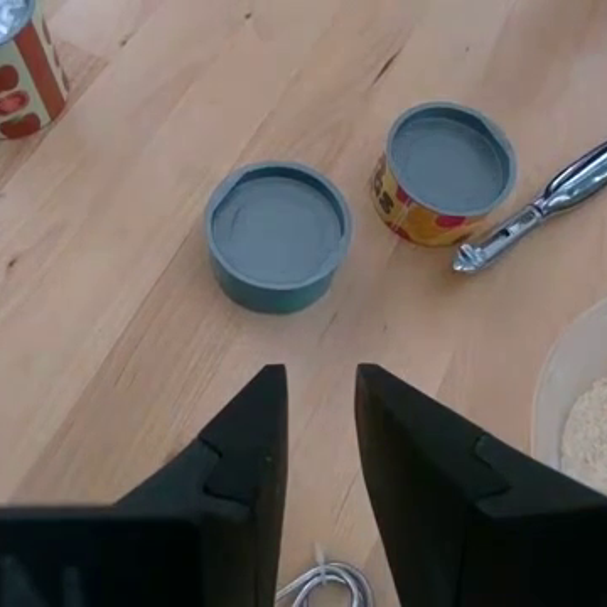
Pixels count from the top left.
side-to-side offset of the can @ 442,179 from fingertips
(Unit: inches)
2.7 in to the right, approximately.
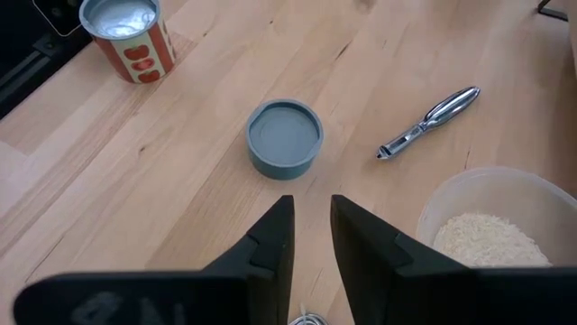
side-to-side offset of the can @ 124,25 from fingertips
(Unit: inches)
5.9 in to the left, approximately.
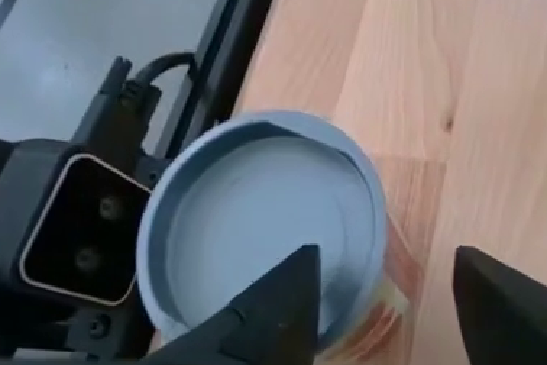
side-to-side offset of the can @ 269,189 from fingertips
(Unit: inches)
1.2 in to the left, approximately.
